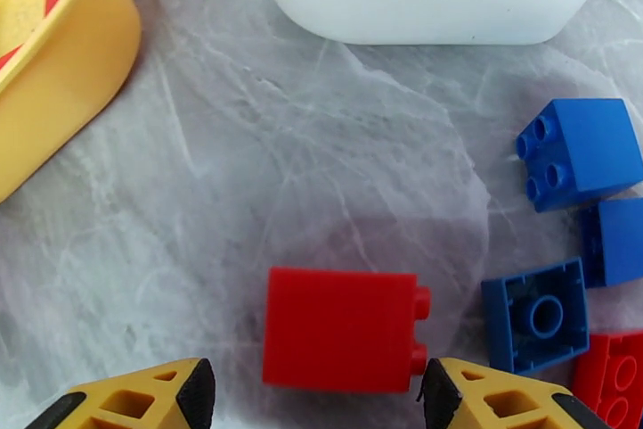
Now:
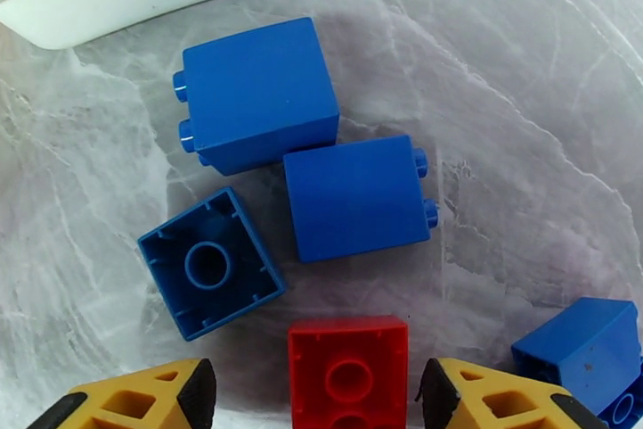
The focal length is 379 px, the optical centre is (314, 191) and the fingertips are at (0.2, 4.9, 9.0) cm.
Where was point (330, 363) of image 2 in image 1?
[619, 360]
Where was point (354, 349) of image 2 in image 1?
[632, 348]
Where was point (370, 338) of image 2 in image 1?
[641, 340]
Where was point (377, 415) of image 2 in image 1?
[632, 399]
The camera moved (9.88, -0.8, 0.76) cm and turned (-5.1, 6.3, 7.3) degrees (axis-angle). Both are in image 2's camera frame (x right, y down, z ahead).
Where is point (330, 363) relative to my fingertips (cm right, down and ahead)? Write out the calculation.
Same point in image 1: (619, 360)
Lens distortion: too large to triangulate
Depth ≈ 9.3 cm
Right of the camera ≈ 0.4 cm
Down from the camera ≈ 4.6 cm
Offset = (right, down, depth) - fingertips = (0.4, 4.6, 9.3) - (0.2, 4.9, 9.0) = (0.2, -0.3, 0.3) cm
Would closing now pinch that exact spot? yes
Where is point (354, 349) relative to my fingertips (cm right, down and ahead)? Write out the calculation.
Same point in image 1: (632, 348)
Lens distortion: too large to triangulate
Depth ≈ 9.3 cm
Right of the camera ≈ 1.0 cm
Down from the camera ≈ 4.2 cm
Offset = (right, down, depth) - fingertips = (1.0, 4.2, 9.3) - (0.2, 4.9, 9.0) = (0.8, -0.7, 0.3) cm
Would closing now pinch that exact spot? maybe
